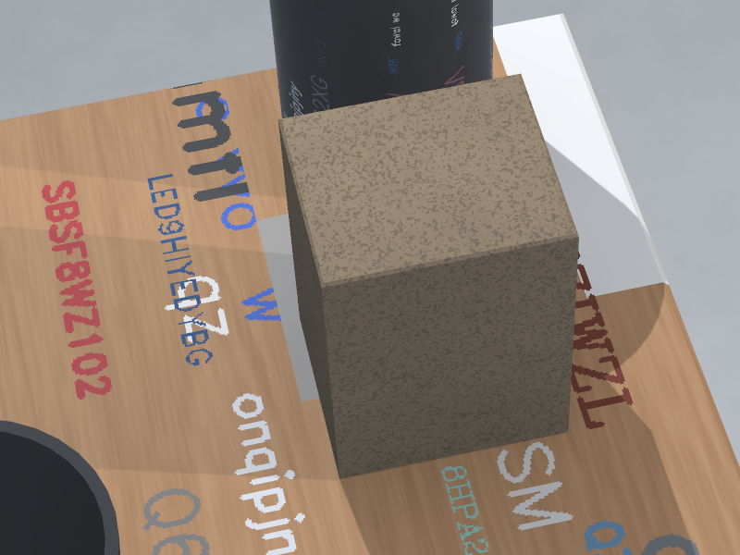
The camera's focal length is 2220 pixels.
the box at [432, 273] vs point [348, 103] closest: The box at [432, 273]
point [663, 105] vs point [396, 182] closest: Point [396, 182]
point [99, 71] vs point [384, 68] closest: Point [384, 68]
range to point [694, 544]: 60.5 cm
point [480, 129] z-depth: 58.0 cm
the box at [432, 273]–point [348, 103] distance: 10.5 cm
